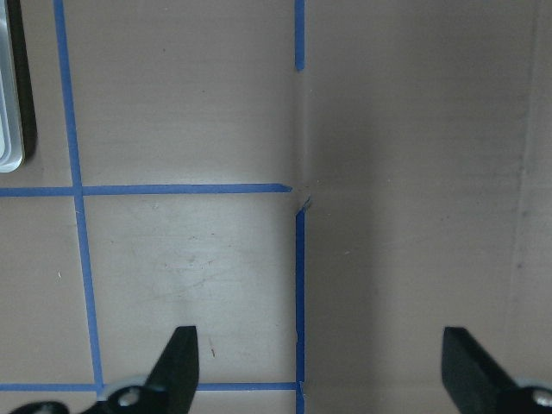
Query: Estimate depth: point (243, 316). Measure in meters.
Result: 0.459
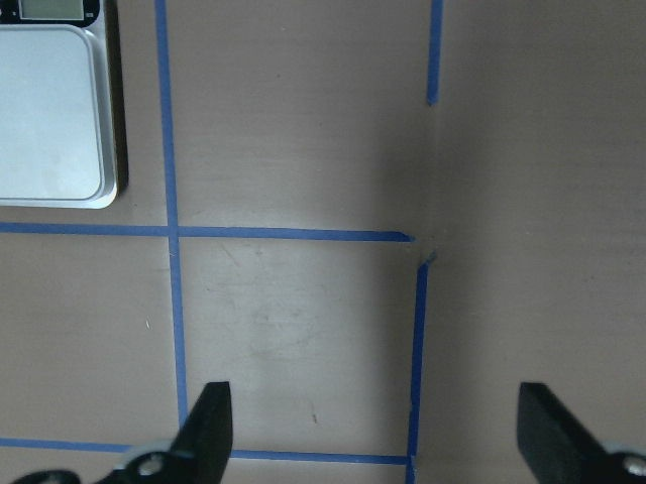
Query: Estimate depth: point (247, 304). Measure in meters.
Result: 0.461
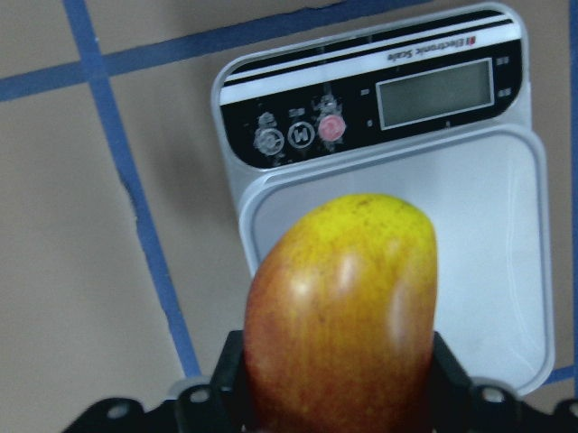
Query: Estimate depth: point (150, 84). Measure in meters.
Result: 0.213
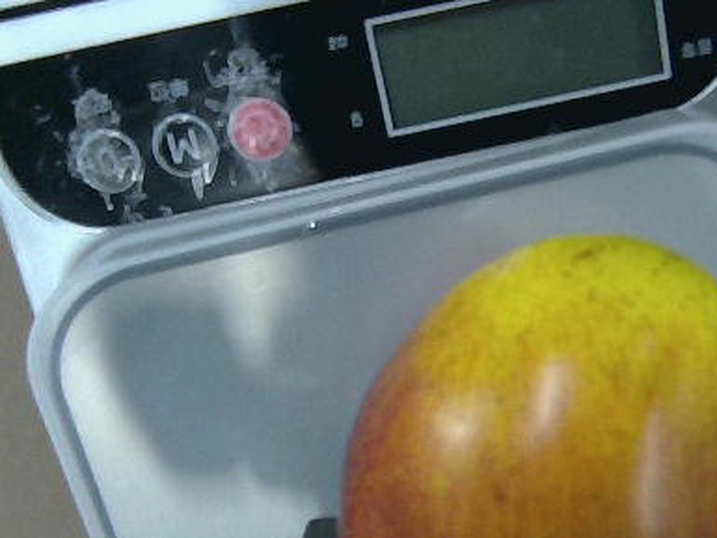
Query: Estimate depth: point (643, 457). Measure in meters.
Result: 0.116
